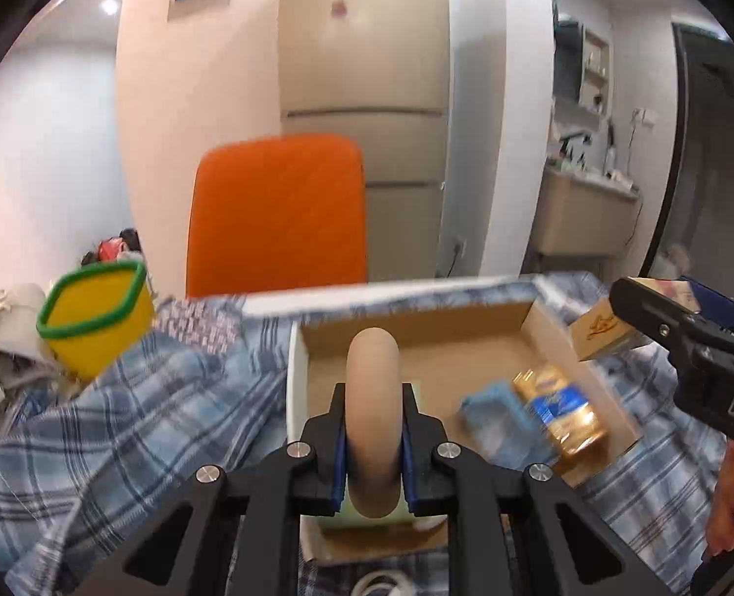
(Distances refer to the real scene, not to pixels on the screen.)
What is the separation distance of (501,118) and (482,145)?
0.573 feet

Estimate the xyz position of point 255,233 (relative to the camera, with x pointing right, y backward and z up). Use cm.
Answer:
(-20.4, -51.8, 11.9)

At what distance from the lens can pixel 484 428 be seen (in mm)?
190

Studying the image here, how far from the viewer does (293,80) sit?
68.5cm

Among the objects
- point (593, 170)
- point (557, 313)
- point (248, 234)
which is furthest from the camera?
point (593, 170)

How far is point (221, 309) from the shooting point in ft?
1.01

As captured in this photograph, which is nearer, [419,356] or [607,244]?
[419,356]

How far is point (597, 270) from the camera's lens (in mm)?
1673

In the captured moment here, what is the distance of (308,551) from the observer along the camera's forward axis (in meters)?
0.10

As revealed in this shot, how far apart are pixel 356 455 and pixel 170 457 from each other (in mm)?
148

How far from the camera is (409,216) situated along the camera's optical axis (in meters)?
0.99

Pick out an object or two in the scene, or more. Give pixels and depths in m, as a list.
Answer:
- box (545, 322): 0.260 m

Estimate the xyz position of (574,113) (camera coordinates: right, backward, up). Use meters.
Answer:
(1.240, -1.246, 1.145)

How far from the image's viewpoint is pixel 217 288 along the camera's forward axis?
1.823ft

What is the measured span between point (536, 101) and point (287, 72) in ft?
2.99

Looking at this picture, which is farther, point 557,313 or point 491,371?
point 557,313

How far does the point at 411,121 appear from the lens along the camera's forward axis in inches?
31.87

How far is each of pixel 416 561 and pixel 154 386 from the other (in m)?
0.22
